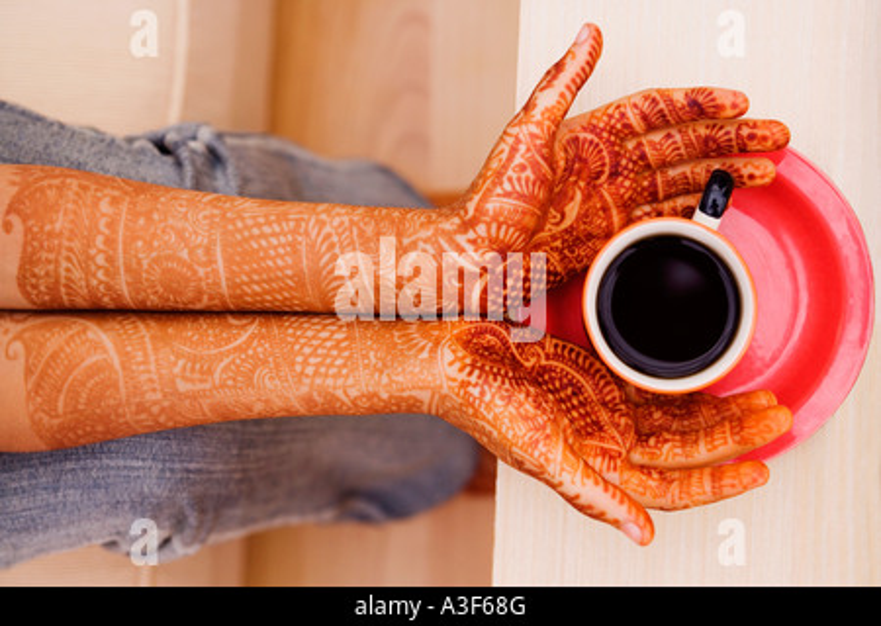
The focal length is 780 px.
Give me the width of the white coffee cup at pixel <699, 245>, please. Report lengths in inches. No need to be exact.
Approximately 3 in.

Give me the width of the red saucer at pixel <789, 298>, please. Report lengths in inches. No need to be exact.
Approximately 6 in.

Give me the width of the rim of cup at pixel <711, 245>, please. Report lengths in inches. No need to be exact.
Approximately 3 in.

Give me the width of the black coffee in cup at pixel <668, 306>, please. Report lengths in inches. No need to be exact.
Approximately 3 in.

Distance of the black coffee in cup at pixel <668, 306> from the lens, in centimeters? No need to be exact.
Around 39 cm.

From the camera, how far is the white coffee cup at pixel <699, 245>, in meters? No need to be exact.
Somewhere near 0.38 m.

